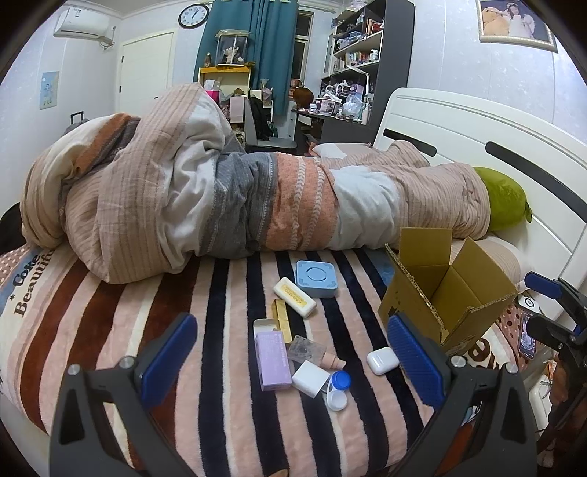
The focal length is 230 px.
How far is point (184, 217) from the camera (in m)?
0.34
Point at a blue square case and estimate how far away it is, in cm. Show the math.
Pixel: (316, 279)
Edge pixels: (295, 279), (336, 279)
Size in pixels = 336 - 295 = 41 px
Physical size ≈ 8.3 cm
Depth = focal length × physical size / size in pixels = 230 × 8.3 / 41 = 46.6 cm
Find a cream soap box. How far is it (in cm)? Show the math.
Pixel: (294, 296)
Edge pixels: (277, 282), (312, 312)
Size in pixels = √((312 - 277)² + (312 - 282)²) = 46 px
Physical size ≈ 8.7 cm
Depth = focal length × physical size / size in pixels = 230 × 8.7 / 46 = 43.5 cm
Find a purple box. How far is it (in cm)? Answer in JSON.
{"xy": [272, 358], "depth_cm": 28.8}
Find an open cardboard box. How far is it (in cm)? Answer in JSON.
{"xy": [444, 294], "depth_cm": 38.1}
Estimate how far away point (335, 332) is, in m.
0.37
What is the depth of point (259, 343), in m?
0.31
